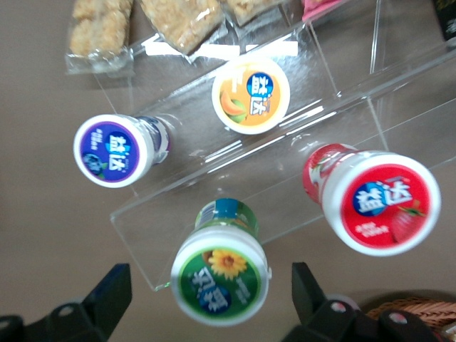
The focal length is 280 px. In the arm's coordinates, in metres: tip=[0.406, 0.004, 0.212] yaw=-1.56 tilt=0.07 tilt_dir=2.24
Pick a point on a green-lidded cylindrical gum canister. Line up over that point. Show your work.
Green-lidded cylindrical gum canister: pixel (221, 275)
Going straight down, the gripper lands at: (213, 265)
Error right in the image ~ 0.005 m
Error up in the image ~ -0.002 m
Image right, in the arm's axes = (cos(yaw), sin(yaw)) = (cos(-1.56), sin(-1.56)) = (0.011, -1.000)
Image up, in the arm's axes = (-sin(yaw), cos(yaw)) = (1.000, 0.011)
Move = error right * image right + error up * image up = 0.005 * (0.011, -1.000) + (-0.002) * (1.000, 0.011) = (-0.002, -0.005) m
Goal = tip + move = (0.406, 0.004) + (-0.002, -0.005) = (0.404, -0.001) m
Distance to move = sqrt((-0.002)**2 + (-0.005)**2) = 0.005 m
Already lined up (within 0.02 m)? 0.005 < 0.02, so yes
